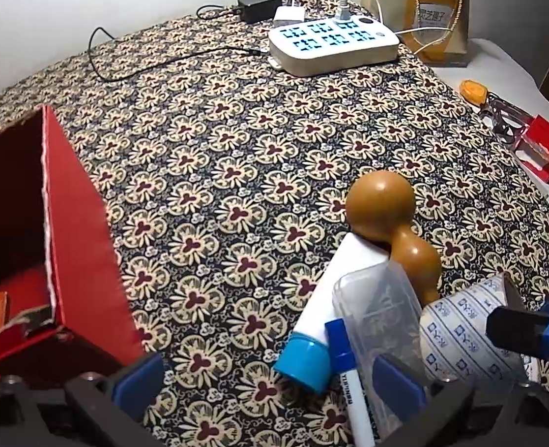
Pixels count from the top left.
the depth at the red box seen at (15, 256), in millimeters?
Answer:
287
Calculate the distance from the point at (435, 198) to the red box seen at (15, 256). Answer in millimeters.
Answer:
396
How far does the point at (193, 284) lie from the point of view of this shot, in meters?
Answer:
0.261
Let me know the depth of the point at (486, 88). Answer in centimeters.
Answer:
62.4
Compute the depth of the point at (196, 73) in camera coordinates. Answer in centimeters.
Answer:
44.6
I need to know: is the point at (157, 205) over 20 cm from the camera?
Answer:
Yes
